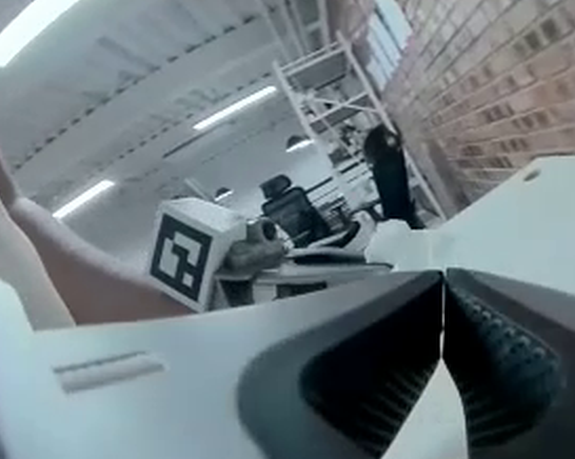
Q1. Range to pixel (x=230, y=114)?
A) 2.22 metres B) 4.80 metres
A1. B) 4.80 metres

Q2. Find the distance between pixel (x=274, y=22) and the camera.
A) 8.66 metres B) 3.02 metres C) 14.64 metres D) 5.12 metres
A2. B) 3.02 metres

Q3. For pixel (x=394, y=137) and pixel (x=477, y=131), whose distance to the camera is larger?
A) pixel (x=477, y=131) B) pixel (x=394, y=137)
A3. B) pixel (x=394, y=137)

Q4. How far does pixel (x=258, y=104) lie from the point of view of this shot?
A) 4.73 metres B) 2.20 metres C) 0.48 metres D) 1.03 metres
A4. A) 4.73 metres

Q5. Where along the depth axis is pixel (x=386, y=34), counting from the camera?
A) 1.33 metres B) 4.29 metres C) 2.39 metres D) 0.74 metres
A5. A) 1.33 metres

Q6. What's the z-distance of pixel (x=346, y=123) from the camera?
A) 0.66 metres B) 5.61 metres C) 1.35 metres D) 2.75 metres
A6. D) 2.75 metres

